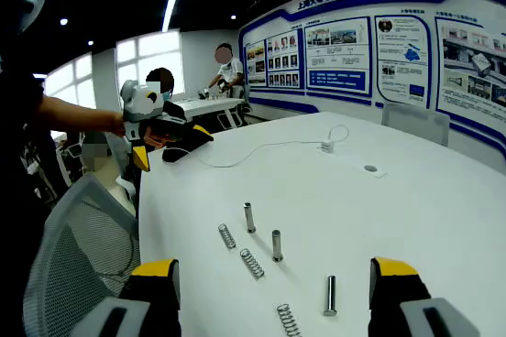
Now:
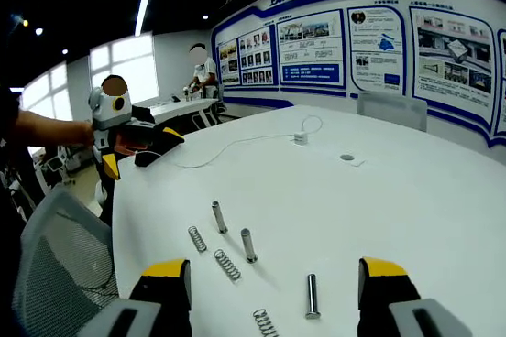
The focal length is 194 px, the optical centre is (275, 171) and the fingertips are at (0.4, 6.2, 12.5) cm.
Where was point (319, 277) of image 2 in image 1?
[338, 279]
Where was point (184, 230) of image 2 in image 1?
[214, 227]
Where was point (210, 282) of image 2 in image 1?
[235, 278]
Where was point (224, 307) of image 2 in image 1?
[247, 301]
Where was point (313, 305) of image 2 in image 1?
[331, 303]
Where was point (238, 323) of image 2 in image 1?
[261, 316]
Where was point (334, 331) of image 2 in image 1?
[348, 328]
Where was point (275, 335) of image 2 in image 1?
[295, 328]
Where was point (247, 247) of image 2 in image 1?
[275, 247]
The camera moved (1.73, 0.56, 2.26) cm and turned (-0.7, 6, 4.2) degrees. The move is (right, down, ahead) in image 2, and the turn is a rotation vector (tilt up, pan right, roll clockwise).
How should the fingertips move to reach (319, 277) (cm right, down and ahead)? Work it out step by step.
Same point in image 1: (338, 279)
Lens distortion: too large to triangulate
Depth by eye: about 21.7 cm
Right of the camera: about 5.5 cm
Down from the camera: about 13.7 cm
From the fingertips = (right, down, depth) - fingertips = (5.5, 13.7, 21.7) - (0.4, 6.2, 12.5) = (5.1, 7.5, 9.2) cm
Between the fingers? no
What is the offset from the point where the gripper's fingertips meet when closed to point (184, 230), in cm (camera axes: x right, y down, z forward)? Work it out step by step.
Same point in image 1: (214, 227)
Lens distortion: too large to triangulate
Depth by eye: about 30.4 cm
Right of the camera: about -16.0 cm
Down from the camera: about 10.4 cm
From the fingertips = (right, down, depth) - fingertips = (-16.0, 10.4, 30.4) - (0.4, 6.2, 12.5) = (-16.4, 4.2, 17.9) cm
Between the fingers? no
